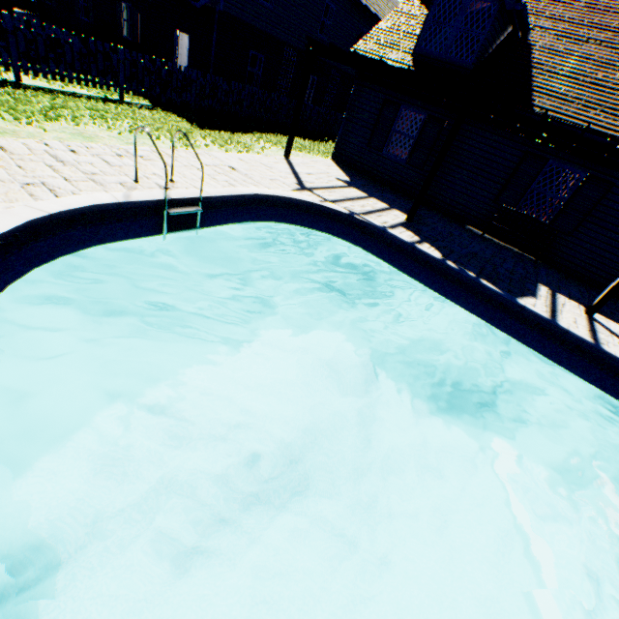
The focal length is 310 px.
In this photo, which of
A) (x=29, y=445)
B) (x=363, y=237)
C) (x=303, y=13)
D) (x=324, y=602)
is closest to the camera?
(x=324, y=602)

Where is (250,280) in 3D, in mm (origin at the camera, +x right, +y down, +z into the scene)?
(-1582, -797, 8367)

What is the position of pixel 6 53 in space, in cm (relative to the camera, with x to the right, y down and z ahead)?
(-764, -645, 780)

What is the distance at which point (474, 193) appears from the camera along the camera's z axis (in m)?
10.4

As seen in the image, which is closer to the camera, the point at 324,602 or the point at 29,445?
the point at 324,602

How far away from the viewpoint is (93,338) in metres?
5.58

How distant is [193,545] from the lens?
12.4ft

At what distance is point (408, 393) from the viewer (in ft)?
23.0

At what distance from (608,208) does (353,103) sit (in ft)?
29.1

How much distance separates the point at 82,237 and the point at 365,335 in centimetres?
631

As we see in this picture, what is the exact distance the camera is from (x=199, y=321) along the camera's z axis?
679cm

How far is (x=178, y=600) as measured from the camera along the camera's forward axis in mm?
3375

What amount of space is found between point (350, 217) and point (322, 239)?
94cm

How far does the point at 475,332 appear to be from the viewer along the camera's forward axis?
6977 mm

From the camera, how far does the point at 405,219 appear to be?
29.0ft

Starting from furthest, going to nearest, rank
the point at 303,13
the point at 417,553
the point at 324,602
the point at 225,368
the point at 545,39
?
the point at 303,13 > the point at 545,39 > the point at 225,368 > the point at 417,553 > the point at 324,602

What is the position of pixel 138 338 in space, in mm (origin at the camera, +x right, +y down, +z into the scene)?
(-3281, 548, 5949)

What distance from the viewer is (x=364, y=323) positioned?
341 inches

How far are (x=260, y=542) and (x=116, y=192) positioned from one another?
5418mm

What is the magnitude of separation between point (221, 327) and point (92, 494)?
3623mm

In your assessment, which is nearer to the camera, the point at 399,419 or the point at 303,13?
the point at 399,419

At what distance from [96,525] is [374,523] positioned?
144 inches

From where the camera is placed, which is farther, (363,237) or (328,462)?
(363,237)
